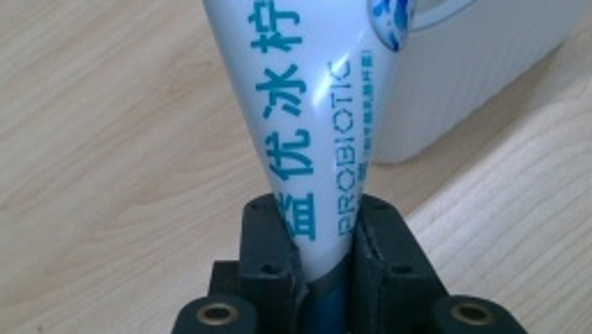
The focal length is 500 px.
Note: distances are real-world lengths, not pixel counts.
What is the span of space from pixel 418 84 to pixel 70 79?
0.232m

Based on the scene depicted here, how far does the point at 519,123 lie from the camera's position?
0.902 feet

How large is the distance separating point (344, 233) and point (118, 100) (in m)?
0.260

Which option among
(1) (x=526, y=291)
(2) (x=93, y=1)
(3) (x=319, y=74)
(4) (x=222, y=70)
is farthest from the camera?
(2) (x=93, y=1)

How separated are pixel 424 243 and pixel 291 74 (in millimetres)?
194

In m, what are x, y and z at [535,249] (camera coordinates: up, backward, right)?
(-0.040, -0.245, 0.115)

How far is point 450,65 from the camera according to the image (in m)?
0.205

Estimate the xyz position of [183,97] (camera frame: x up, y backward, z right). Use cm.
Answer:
(4.2, -30.8, -7.0)

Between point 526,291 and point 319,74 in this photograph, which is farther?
point 526,291

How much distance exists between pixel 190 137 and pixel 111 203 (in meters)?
0.060

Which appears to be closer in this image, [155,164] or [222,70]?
[155,164]

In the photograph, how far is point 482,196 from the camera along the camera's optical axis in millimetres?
260

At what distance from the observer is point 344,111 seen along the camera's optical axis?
8.0 centimetres

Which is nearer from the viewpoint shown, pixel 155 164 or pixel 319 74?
pixel 319 74

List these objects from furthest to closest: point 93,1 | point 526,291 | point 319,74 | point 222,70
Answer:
point 93,1 > point 222,70 > point 526,291 > point 319,74

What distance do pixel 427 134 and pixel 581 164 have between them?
0.080 m

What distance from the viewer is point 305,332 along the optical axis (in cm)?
9.2

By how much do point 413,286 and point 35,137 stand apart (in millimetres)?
298

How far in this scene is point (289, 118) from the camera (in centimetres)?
8.0

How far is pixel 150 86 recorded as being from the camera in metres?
0.315

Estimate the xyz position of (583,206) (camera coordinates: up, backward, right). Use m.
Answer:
(-0.020, -0.251, 0.140)

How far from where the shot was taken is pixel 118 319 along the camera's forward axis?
25.3cm

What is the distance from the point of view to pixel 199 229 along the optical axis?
0.885ft
